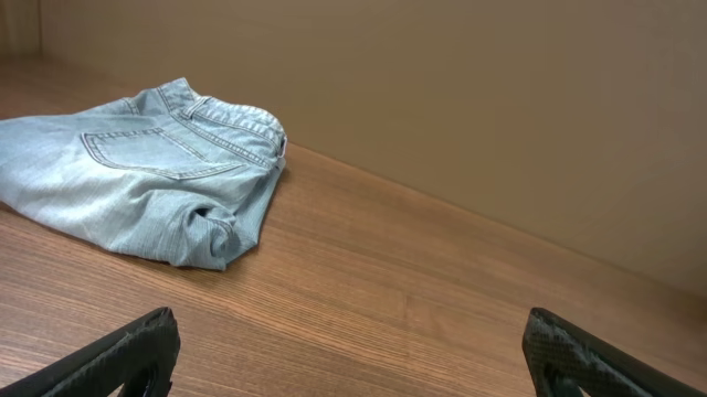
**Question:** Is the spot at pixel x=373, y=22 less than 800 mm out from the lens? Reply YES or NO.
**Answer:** YES

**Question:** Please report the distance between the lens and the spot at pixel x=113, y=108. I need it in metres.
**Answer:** Approx. 0.414 m

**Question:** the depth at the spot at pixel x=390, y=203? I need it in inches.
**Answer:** Approx. 22.1 in

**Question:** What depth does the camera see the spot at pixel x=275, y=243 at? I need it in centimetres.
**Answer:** Approx. 38.6 cm

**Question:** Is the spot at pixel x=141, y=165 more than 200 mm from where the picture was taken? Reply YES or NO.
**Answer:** YES

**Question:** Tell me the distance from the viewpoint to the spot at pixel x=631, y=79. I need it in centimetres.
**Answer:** Approx. 51.4 cm

